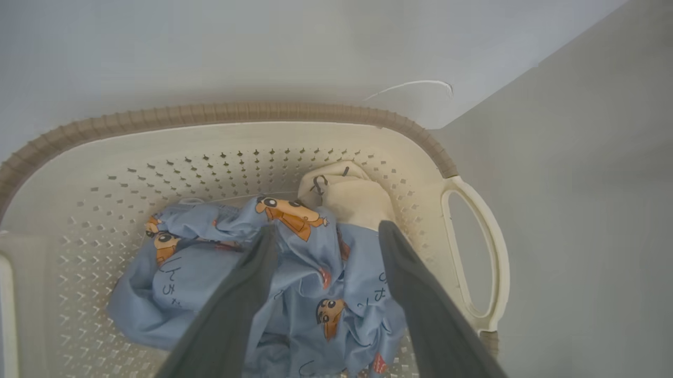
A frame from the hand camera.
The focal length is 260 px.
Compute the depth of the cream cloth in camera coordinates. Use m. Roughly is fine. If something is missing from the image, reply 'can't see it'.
Depth: 0.23 m.
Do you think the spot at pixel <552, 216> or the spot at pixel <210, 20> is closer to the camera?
The spot at pixel <210, 20>, it seems.
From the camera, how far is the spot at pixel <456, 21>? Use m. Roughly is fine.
I'd estimate 0.16 m.
